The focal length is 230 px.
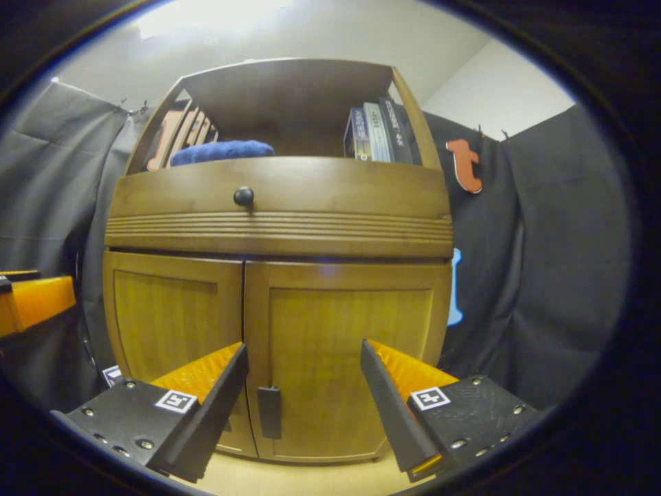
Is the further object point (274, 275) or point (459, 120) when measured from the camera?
point (459, 120)

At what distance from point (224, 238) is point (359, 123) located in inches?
16.74

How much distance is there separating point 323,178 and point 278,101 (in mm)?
485

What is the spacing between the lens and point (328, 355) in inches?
8.83

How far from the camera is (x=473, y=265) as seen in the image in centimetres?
67.4

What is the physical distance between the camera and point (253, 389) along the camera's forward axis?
208 millimetres

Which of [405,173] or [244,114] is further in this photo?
[244,114]

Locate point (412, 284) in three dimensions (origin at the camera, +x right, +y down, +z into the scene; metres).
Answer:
(0.095, 0.047, 0.238)

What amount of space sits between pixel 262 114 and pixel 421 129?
1.616 ft

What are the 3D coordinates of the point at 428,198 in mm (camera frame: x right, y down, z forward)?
(127, -71, 258)

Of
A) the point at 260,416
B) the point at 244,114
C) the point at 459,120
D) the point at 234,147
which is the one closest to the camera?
the point at 260,416

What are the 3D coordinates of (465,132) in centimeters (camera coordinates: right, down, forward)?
(65.7, -61.0, 76.3)

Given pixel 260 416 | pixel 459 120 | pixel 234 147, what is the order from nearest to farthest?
pixel 260 416
pixel 234 147
pixel 459 120

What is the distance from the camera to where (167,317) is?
8.39 inches

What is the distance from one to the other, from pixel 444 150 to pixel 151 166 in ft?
3.620

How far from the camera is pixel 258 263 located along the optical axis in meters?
0.226

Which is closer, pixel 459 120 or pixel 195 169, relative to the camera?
pixel 195 169

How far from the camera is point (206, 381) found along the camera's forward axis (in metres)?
0.080

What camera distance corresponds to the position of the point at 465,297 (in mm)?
664

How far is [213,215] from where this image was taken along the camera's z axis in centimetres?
22.2

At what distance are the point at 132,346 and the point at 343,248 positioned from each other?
0.353m

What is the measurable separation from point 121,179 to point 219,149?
0.178m

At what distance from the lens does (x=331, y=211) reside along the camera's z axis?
237mm
